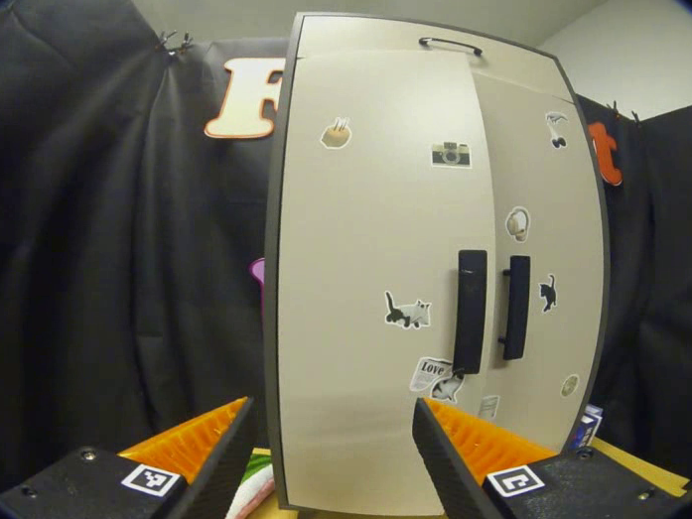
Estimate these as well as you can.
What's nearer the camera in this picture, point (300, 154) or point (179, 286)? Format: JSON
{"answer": "point (300, 154)"}
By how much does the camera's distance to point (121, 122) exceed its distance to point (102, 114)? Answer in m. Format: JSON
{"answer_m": 0.073}
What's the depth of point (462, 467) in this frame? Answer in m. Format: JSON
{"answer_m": 0.077}
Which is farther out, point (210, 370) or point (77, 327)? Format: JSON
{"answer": "point (210, 370)"}
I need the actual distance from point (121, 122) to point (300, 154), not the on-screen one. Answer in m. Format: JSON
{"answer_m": 0.535}
